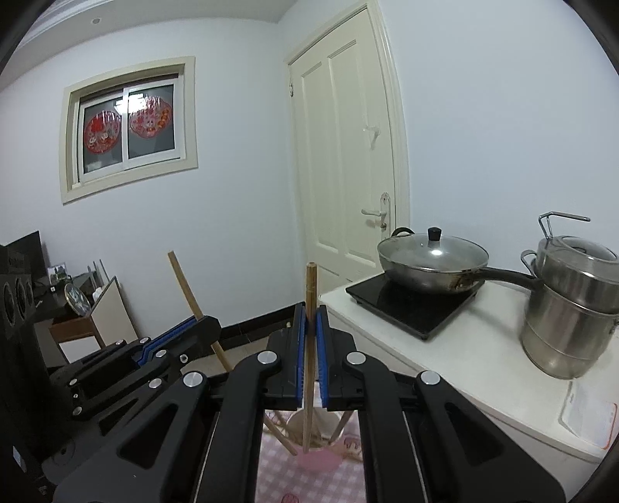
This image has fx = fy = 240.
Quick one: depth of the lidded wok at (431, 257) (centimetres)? 56.7 cm
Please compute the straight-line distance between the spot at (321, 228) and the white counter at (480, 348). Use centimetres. 125.3 cm
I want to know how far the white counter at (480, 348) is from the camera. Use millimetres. 387 mm
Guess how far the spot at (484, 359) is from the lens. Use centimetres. 35.3 cm
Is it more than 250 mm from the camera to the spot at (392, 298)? yes
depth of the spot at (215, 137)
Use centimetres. 137.4 cm
